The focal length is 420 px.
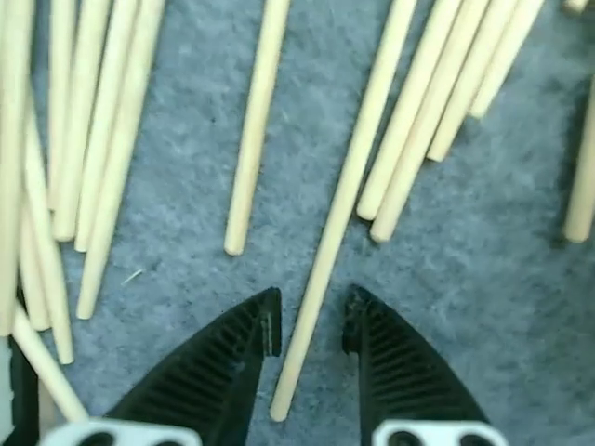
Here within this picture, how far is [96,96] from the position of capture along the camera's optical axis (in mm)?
113

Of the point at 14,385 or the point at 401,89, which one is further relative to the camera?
the point at 14,385

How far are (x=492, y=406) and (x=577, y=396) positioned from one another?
1.00 inches

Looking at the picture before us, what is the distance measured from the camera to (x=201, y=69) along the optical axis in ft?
0.365

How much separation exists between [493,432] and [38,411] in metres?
0.152

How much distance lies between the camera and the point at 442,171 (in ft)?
0.371

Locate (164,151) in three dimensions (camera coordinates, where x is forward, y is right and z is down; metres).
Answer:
(0.117, -0.040, -0.020)

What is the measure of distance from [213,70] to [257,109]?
16mm

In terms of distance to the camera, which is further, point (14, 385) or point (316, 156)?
point (14, 385)

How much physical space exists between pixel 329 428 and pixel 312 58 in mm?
113

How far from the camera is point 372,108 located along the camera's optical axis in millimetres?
107

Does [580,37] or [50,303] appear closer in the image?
[580,37]

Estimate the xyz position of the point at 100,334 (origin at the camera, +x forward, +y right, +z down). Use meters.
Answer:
(0.135, -0.067, 0.036)

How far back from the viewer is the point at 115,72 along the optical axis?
0.359 ft

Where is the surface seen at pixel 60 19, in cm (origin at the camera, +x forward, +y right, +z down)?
(10.7, -6.3, -5.2)

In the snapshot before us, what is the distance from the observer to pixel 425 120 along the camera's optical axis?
0.107m

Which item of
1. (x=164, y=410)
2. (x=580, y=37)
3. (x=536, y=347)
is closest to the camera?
(x=164, y=410)

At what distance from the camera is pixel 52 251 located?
4.87 inches

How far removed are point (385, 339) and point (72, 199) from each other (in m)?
0.093

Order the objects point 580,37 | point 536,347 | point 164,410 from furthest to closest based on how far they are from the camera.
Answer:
point 536,347 → point 580,37 → point 164,410

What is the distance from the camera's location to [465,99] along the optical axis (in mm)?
105

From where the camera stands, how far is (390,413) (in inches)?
3.19
